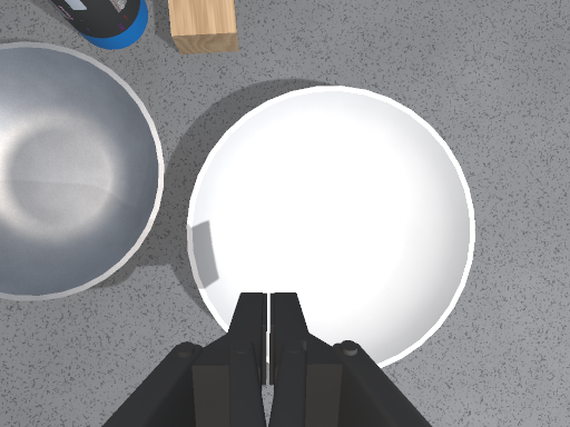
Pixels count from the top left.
[request] Report the depth value at the bowl at [70, 171].
[reply] 22 centimetres
[request] What depth would a depth sensor at the camera report for point [446, 280]?
[reply] 21 centimetres
[request] Straight-line distance, the bowl at [70, 171] to point [291, 247]?
[reply] 15 centimetres
[request] Please compute the straight-line distance between point [180, 166] and point [429, 331].
[reply] 19 centimetres
[request] Tell me how far into the scene point [452, 8] sits, measured from the camera.
[reply] 24 centimetres
[request] Calculate the distance from point [446, 280] to point [452, 8].
[reply] 19 centimetres
[request] depth of point [429, 331]
[reply] 20 centimetres
